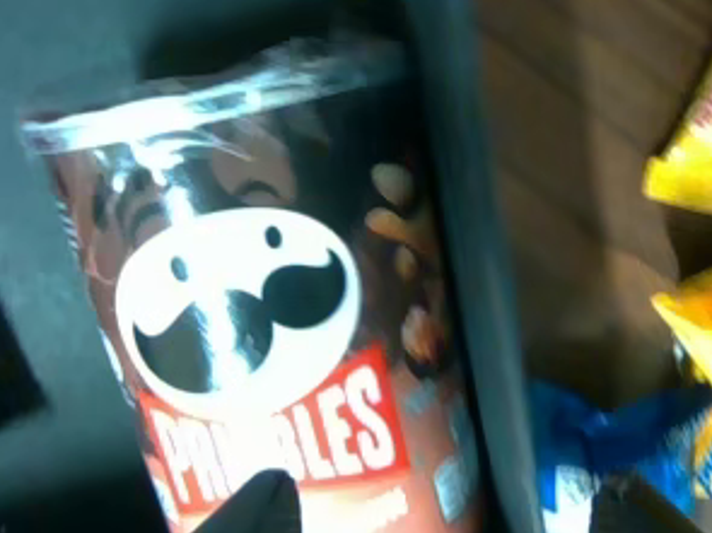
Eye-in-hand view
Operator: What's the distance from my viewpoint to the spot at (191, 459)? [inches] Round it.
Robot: 6 in
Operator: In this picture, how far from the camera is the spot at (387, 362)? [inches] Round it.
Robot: 5 in
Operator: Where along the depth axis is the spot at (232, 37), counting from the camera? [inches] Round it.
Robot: 7 in
